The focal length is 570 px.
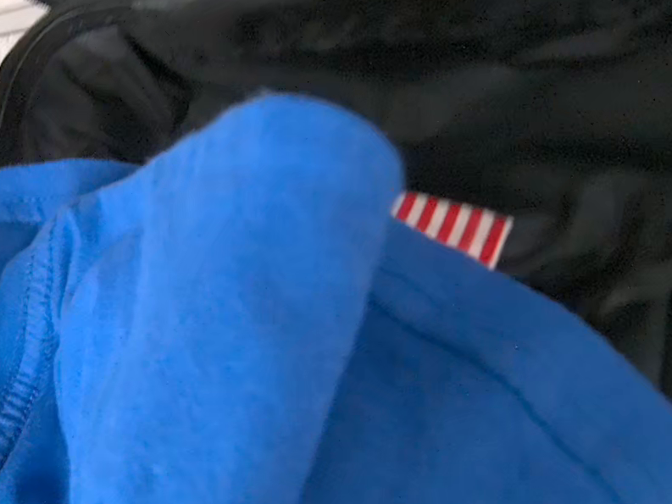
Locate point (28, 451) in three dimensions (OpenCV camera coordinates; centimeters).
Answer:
(-7.6, 4.6, 12.4)

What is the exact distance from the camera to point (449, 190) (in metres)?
0.331

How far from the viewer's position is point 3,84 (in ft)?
0.992

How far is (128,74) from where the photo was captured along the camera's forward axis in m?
0.343

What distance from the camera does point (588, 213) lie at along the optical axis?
0.296 metres

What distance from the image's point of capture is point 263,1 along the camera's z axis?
297mm

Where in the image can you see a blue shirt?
(243, 357)

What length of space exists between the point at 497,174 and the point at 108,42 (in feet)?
0.720

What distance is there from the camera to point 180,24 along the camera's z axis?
1.025 ft

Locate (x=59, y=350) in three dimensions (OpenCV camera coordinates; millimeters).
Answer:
(-62, 20, 117)

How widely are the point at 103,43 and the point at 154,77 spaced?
38mm

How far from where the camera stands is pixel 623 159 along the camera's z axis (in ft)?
0.992

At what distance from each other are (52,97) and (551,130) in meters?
0.264

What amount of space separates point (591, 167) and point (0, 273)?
26.0 cm

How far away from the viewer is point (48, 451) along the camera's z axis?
127mm
